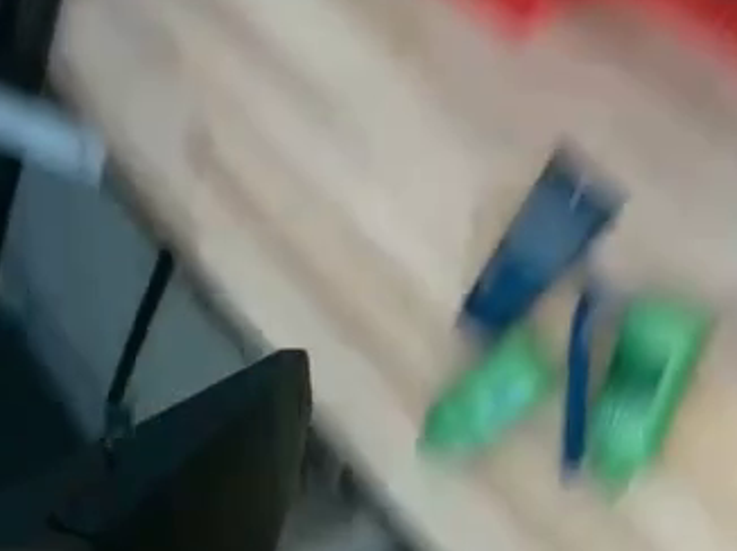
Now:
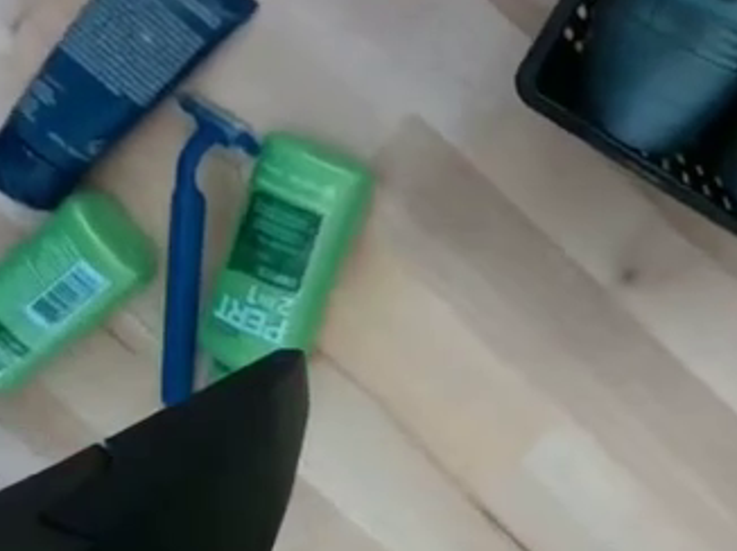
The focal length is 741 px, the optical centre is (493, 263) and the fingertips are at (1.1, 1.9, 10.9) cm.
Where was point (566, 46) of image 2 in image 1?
out of view
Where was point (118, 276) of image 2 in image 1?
[536, 390]
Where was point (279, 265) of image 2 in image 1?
[640, 386]
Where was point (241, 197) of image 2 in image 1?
[614, 340]
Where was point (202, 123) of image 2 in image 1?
[590, 289]
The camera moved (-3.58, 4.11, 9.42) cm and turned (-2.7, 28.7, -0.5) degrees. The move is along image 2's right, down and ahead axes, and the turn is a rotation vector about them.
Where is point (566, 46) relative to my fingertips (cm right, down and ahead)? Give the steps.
Same point in image 1: out of view, so can't triangulate
Estimated depth ≈ 19.4 cm
Right of the camera = (x − centre x) × depth / focal length = (566 − 493) × 19.4 / 741 = 1.9 cm
Down from the camera = (y − centre y) × depth / focal length = (46 − 263) × 19.4 / 741 = -5.7 cm
From the fingertips = (right, down, depth) − fingertips = (1.9, -5.7, 19.4) − (1.1, 1.9, 10.9) = (0.8, -7.6, 8.5) cm
Would closing now pinch that exact spot? no
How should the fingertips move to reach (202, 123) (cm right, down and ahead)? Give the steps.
Same point in image 1: (590, 289)
Lens distortion: small
Corrected for the turn = (590, 289) rotated by (2.7, -28.7, 0.5) degrees = (205, 253)
Disparity in y = 253 − 123 = 130 px
Pixels from centre = 253 − 263 = -10 px
Depth = (focal length × move down − pixels from centre × move ahead) / disparity = (741 × 4.11 − (-10) × 9.42) / 130 = (3045.51 − (-94.2)) / 130 = 3139.71 / 130 = 24.2 cm
Right of the camera = (x − centre x) × depth / focal length = (202 − 493) × 24.2 / 741 = -9.5 cm
Down from the camera = (y − centre y) × depth / focal length = (123 − 263) × 24.2 / 741 = -4.6 cm
From the fingertips = (right, down, depth) − fingertips = (-9.5, -4.6, 24.2) − (1.1, 1.9, 10.9) = (-10.6, -6.5, 13.3) cm
Would closing now pinch that exact spot? no
